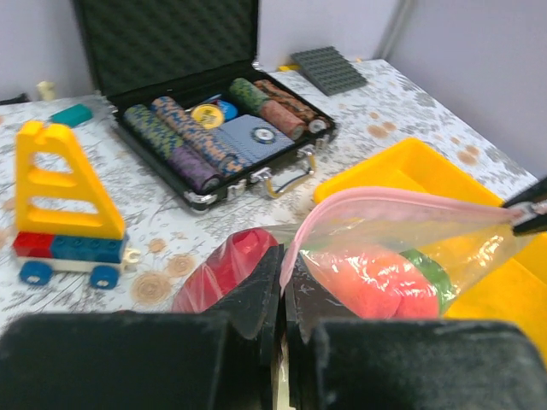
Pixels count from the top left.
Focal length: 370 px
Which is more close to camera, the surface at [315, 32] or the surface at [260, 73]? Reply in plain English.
Looks like the surface at [260, 73].

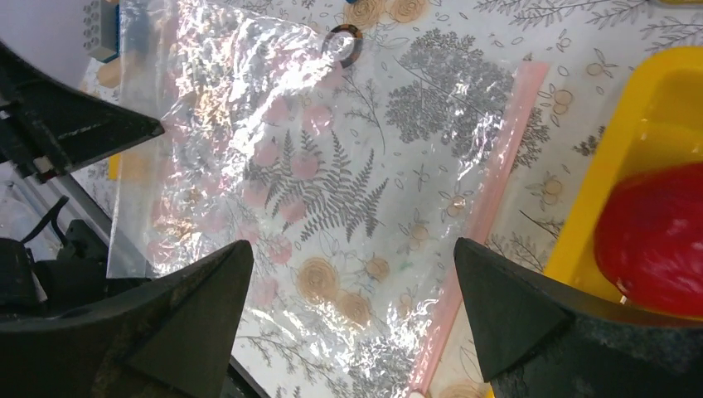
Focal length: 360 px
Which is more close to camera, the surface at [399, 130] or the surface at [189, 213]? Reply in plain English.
Looks like the surface at [399, 130].

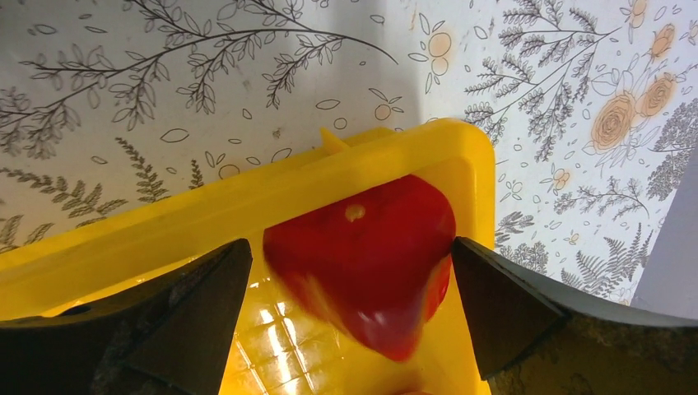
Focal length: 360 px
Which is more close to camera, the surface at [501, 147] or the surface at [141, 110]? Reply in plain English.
Looks like the surface at [141, 110].

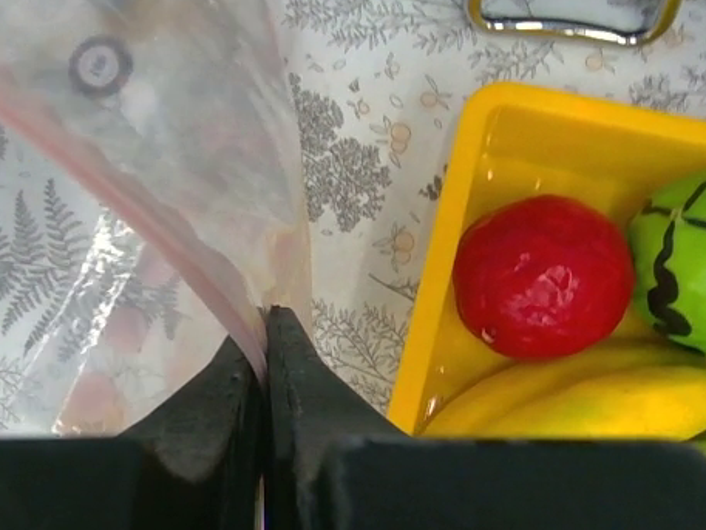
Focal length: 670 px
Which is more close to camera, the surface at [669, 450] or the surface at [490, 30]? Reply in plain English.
Looks like the surface at [669, 450].

